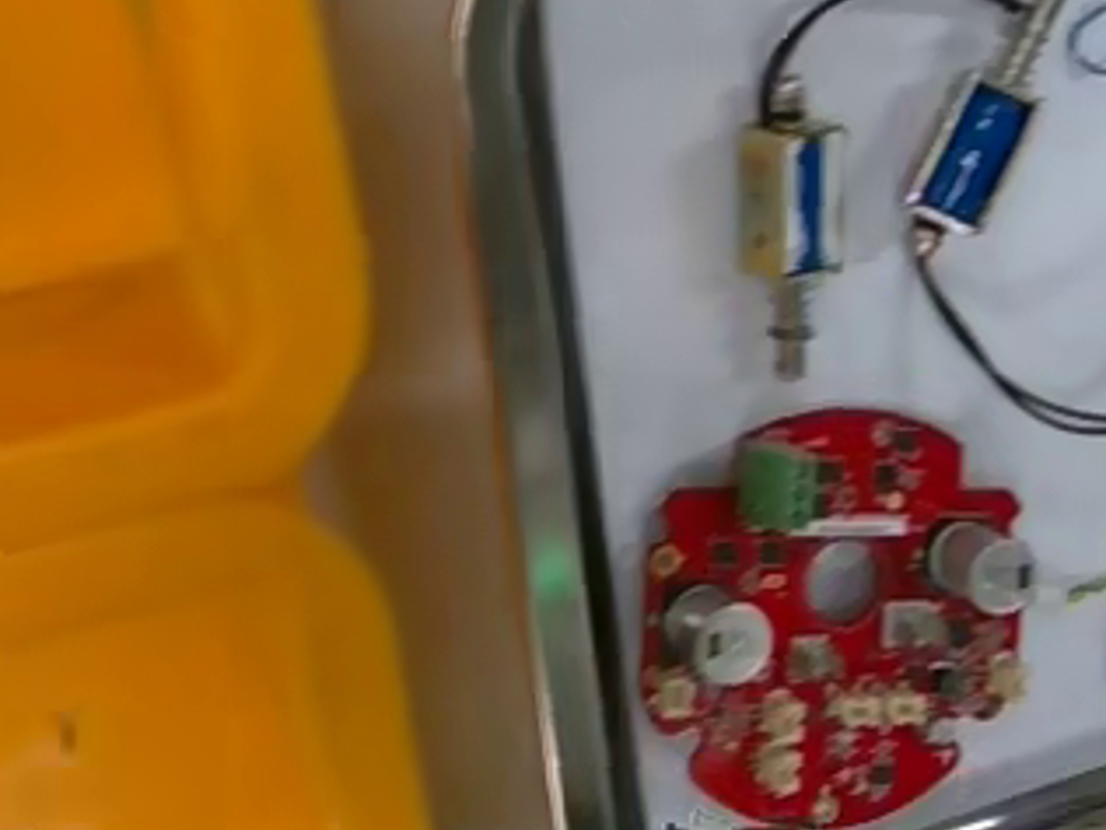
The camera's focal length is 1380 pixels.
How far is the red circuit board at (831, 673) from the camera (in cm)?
30.1
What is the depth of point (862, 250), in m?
0.284
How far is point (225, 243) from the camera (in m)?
0.196
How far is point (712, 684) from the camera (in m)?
0.278
